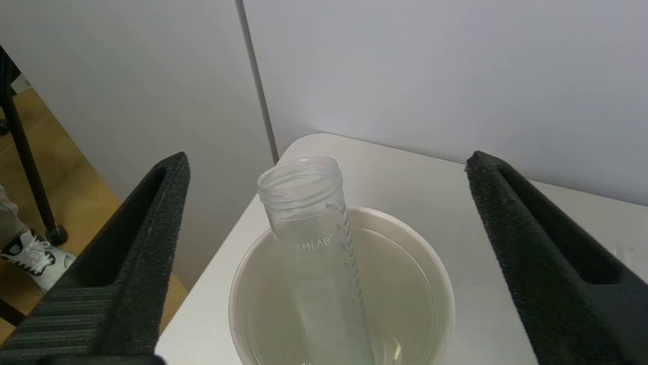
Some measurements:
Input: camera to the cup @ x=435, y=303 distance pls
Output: 147 millimetres.
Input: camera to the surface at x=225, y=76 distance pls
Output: 373 millimetres.
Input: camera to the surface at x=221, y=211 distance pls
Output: 606 millimetres.
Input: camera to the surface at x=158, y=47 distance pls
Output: 385 millimetres.
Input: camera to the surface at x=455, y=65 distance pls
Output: 259 millimetres.
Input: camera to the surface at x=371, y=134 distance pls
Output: 333 millimetres.
